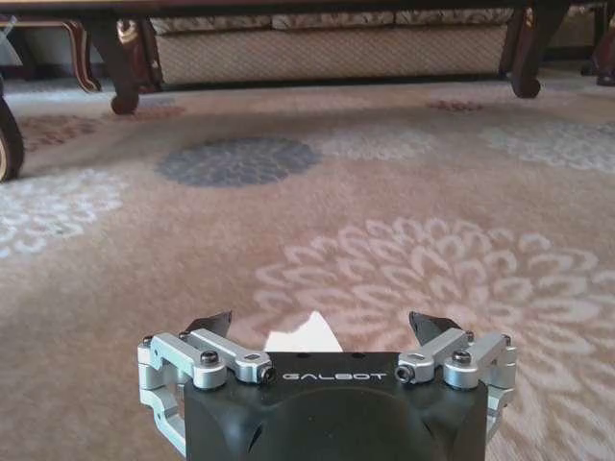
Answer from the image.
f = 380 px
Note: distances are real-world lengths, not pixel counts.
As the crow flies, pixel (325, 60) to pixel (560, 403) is 173.1 centimetres.
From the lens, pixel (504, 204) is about 59.4 centimetres away.
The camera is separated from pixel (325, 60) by 174.0 centimetres.
